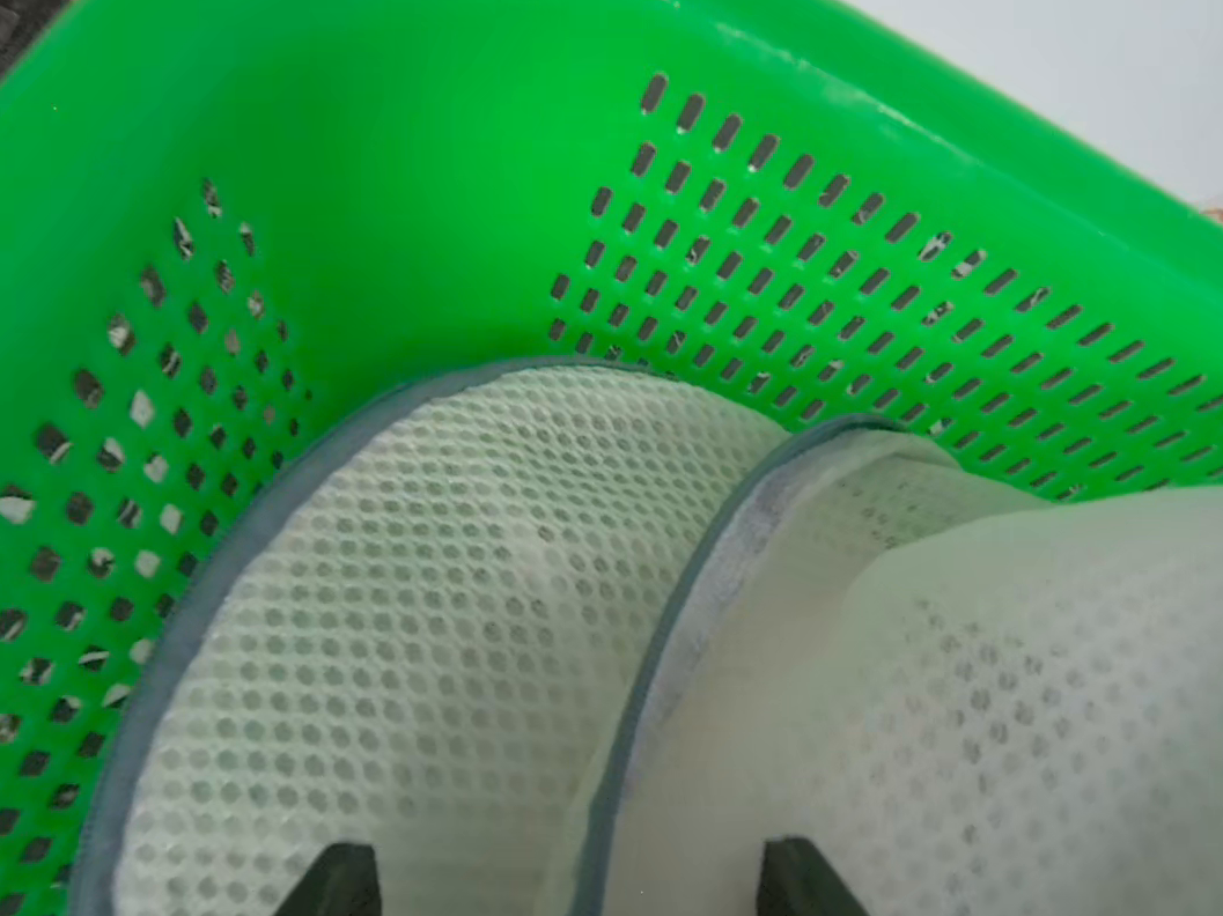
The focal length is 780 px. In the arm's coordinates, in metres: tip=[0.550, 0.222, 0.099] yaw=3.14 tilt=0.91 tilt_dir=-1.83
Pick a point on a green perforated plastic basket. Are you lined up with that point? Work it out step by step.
Green perforated plastic basket: pixel (433, 116)
Where the gripper would land if it went straight down: (555, 871)
Offset right in the picture ≈ -0.025 m
Offset up in the picture ≈ 0.114 m
Picture right, in the arm's axes = (cos(yaw), sin(yaw)) = (cos(3.14), sin(3.14)) = (-1.000, 0.002)
Picture up, in the arm's axes = (-sin(yaw), cos(yaw)) = (-0.002, -1.000)
Move = offset right · picture right + offset up · picture up = -0.025 · (-1.000, 0.002) + 0.114 · (-0.002, -1.000) = (0.025, -0.114) m
New position = tip + move = (0.550, 0.222) + (0.025, -0.114) = (0.575, 0.108) m
Distance to move = √(0.025² + (-0.114)²) = 0.117 m
Lined up (within 0.02 m)? 0.117 ≥ 0.02, so no
